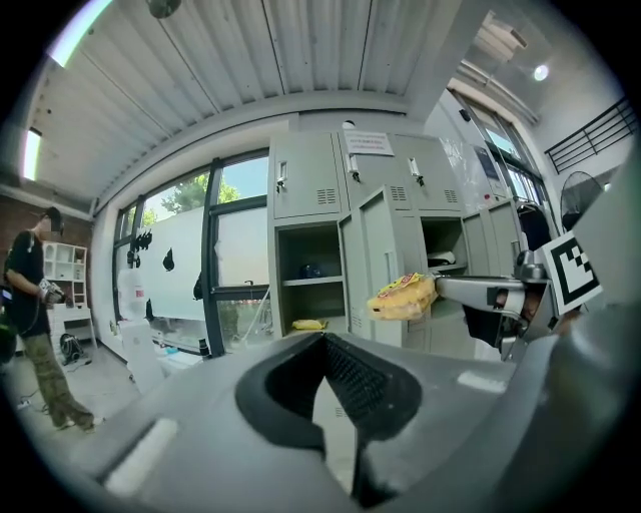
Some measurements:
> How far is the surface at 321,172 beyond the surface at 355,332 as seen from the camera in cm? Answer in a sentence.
Relative to the camera, the surface at 321,172 is deeper than the surface at 355,332 by 7.9 cm.
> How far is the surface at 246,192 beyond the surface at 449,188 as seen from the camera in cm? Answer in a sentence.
Relative to the camera, the surface at 246,192 is deeper than the surface at 449,188 by 81.4 cm.
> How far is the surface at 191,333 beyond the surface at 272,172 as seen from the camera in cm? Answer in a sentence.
Relative to the camera, the surface at 191,333 is deeper than the surface at 272,172 by 71.4 cm.
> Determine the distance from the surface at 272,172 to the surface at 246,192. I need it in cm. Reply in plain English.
Straight-line distance, the surface at 272,172 to the surface at 246,192: 100.7 cm.
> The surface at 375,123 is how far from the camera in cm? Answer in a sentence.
From the viewpoint of this photo, the surface at 375,123 is 107.7 cm away.
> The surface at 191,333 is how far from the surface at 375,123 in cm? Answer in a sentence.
A string stretched from the surface at 375,123 to the surface at 191,333 would measure 286.2 cm.
